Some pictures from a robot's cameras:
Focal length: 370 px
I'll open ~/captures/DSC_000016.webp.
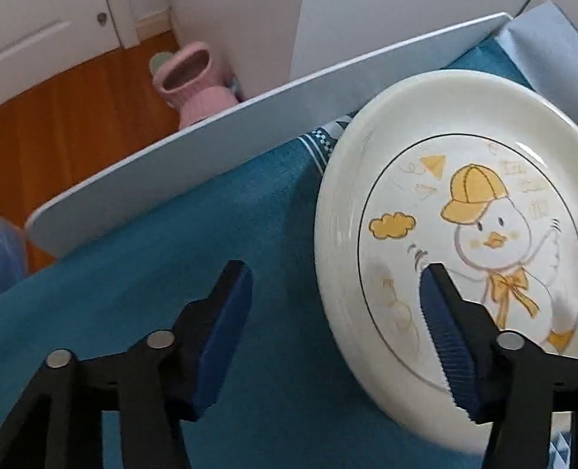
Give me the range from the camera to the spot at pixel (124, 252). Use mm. It's 133 millimeters away.
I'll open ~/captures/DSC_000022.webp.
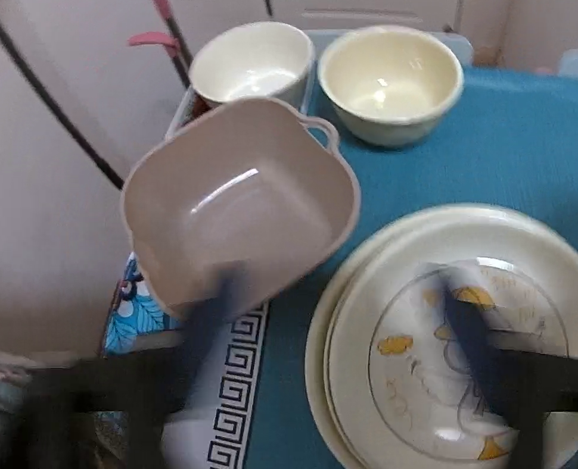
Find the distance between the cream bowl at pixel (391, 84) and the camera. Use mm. It's 295 millimeters away.
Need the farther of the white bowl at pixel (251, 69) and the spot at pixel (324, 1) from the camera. The spot at pixel (324, 1) is farther.
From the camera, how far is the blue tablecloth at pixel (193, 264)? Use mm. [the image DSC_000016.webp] 136 millimeters, roughly.
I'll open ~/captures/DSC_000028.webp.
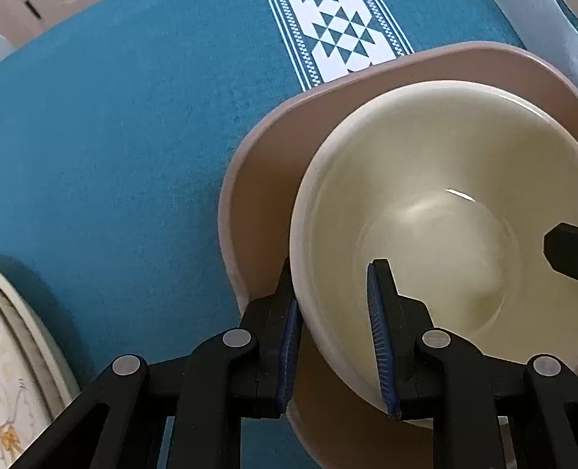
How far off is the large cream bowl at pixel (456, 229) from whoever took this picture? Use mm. Depth: 138 millimeters.
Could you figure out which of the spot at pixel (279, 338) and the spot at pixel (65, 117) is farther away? It would be the spot at pixel (65, 117).
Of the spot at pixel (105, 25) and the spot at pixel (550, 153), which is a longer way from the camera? The spot at pixel (105, 25), I'd say.
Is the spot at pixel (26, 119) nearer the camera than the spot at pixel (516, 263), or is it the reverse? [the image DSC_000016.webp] the spot at pixel (516, 263)
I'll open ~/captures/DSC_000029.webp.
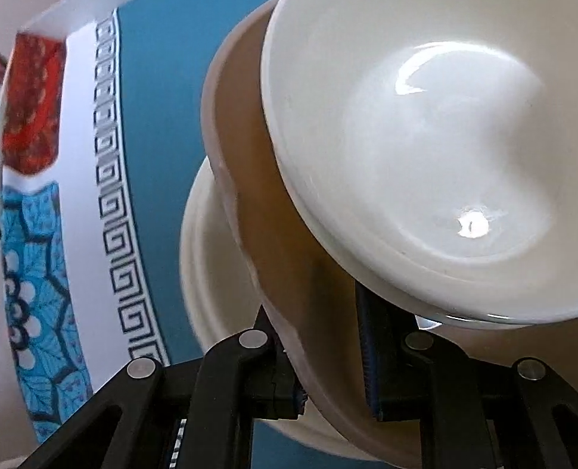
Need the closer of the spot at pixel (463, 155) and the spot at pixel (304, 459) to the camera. Pretty sure it's the spot at pixel (463, 155).
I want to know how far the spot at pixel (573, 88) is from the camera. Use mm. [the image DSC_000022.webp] Somewhere near 277 millimeters.
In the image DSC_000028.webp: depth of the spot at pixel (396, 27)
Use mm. I'd say 192 millimeters.
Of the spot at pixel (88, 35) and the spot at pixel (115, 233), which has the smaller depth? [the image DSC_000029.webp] Should be the spot at pixel (115, 233).
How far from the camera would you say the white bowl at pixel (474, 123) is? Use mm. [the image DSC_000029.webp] Somewhere near 105 millimeters.
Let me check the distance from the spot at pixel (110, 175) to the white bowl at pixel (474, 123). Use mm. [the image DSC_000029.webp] Close to 228 millimeters.
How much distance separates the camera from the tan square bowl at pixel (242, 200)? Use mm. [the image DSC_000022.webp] Roughly 293 millimeters.
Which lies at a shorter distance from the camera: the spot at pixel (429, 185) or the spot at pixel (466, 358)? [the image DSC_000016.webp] That would be the spot at pixel (466, 358).
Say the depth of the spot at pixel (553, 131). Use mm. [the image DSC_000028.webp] Roughly 101 millimeters from the viewpoint.
